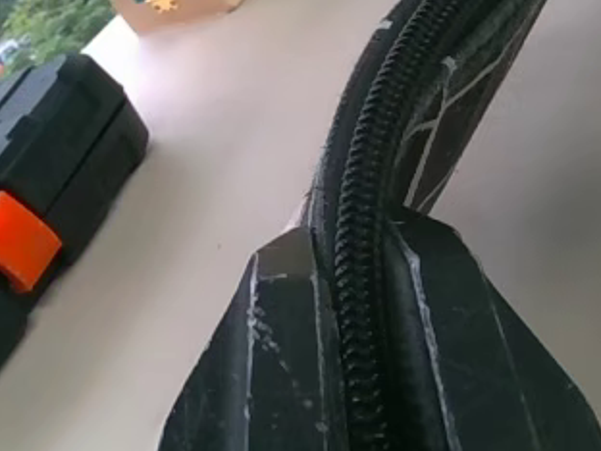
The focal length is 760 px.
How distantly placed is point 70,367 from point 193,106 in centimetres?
16.1

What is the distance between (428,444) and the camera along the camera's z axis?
0.06 metres

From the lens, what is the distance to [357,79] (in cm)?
9.7

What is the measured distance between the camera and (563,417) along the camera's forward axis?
0.206 feet

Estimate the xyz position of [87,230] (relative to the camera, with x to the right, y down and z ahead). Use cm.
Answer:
(-9.4, 0.2, 33.7)

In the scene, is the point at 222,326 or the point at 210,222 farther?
the point at 210,222

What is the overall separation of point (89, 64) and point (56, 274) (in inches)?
3.92

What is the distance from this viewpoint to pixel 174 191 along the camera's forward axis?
1.113ft

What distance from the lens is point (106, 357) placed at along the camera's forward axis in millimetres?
274

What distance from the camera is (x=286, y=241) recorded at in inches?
3.20

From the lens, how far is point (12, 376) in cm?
29.6

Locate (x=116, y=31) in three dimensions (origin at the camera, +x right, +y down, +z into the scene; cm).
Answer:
(-13.4, -14.1, 55.4)

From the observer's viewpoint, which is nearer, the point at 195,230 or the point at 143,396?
the point at 143,396

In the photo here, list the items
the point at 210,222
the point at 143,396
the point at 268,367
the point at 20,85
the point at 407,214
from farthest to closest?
1. the point at 20,85
2. the point at 210,222
3. the point at 143,396
4. the point at 407,214
5. the point at 268,367

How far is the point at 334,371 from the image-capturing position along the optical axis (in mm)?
65

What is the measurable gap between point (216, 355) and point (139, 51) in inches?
17.97

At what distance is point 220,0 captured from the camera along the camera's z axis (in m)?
0.46

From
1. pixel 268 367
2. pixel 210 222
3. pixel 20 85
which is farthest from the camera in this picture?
pixel 20 85

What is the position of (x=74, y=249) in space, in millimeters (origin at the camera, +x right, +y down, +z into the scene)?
(-98, 11, 330)

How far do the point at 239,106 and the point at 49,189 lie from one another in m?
0.10

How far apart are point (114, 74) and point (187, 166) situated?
0.17 m

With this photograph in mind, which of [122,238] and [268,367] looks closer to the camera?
[268,367]
